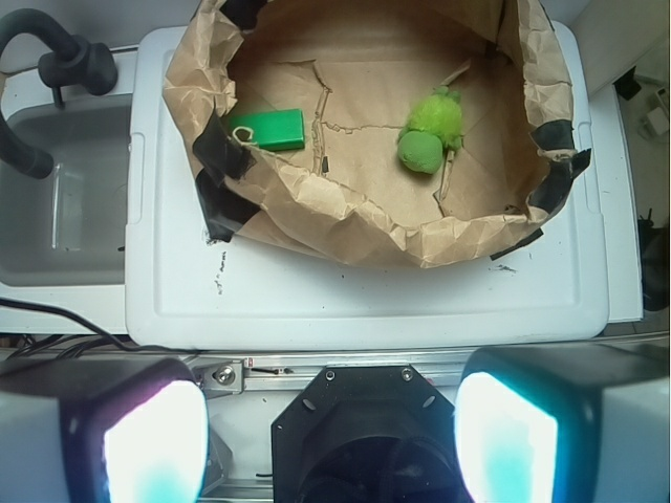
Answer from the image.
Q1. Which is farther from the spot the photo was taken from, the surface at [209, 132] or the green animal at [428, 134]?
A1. green animal at [428, 134]

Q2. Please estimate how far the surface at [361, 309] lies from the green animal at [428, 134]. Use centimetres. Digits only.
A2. 14.7

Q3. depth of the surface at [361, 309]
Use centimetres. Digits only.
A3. 27.7

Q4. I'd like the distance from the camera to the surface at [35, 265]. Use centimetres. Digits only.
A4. 31.8

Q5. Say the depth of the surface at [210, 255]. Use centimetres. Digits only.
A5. 28.6

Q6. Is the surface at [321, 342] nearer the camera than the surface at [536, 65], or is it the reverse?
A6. surface at [536, 65]

